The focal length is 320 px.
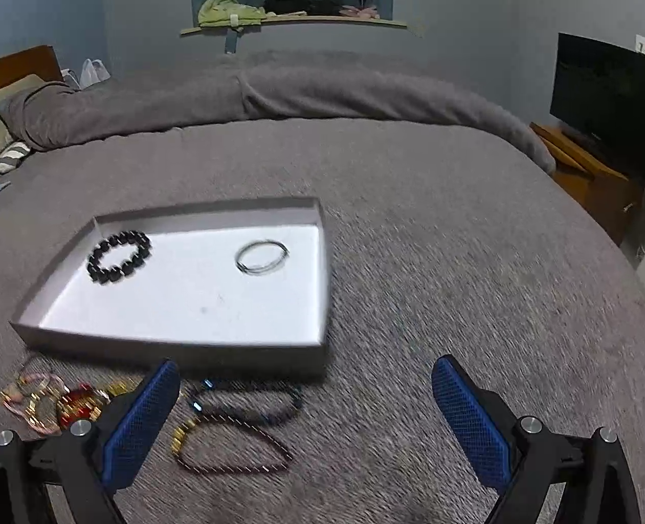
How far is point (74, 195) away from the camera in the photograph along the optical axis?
0.465m

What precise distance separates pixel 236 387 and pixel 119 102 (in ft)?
3.329

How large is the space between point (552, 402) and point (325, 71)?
831mm

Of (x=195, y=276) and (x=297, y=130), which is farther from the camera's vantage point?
(x=297, y=130)

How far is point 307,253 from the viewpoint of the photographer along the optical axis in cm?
30.6

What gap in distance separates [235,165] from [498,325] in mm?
450

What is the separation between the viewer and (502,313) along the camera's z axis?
0.780ft

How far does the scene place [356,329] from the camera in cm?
23.4

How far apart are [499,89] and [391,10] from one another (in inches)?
41.09

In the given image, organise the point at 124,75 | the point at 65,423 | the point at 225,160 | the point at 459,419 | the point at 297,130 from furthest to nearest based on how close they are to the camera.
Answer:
1. the point at 124,75
2. the point at 297,130
3. the point at 225,160
4. the point at 65,423
5. the point at 459,419

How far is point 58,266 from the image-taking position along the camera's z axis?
26.1cm

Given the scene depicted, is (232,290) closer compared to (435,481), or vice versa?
(435,481)

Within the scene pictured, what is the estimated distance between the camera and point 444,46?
181.9 centimetres

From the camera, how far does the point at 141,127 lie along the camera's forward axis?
0.731 meters

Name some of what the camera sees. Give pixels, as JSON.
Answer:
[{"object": "dark bead strand", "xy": [230, 451]}]

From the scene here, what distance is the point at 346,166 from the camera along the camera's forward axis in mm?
480

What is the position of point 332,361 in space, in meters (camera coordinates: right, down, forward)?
(0.007, 0.069, 0.214)

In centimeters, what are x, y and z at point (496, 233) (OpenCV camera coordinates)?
(20.5, -3.5, 33.0)
